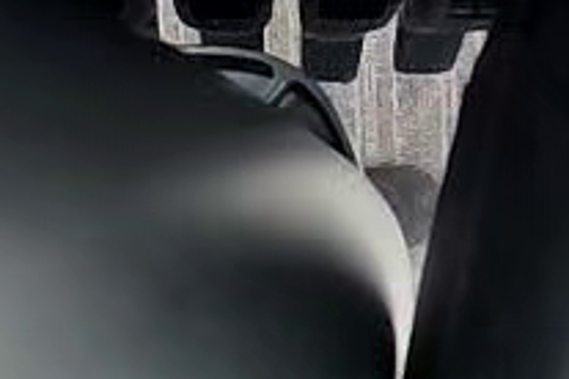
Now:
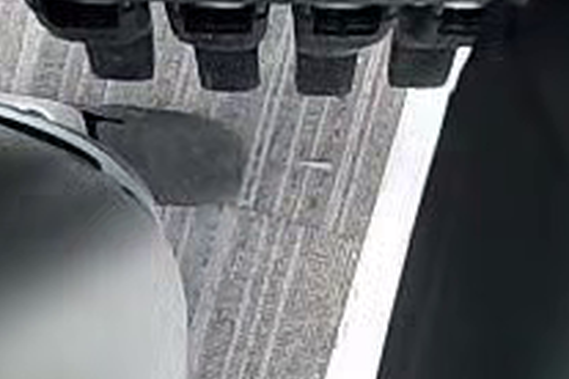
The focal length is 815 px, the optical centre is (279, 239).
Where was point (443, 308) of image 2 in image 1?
on the gripper
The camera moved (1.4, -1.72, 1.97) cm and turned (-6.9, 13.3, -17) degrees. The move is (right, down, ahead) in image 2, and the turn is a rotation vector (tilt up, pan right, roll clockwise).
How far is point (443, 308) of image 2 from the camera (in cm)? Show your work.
Same point in image 1: it moves with the camera, so can't triangulate
Estimated depth ≈ 6.5 cm
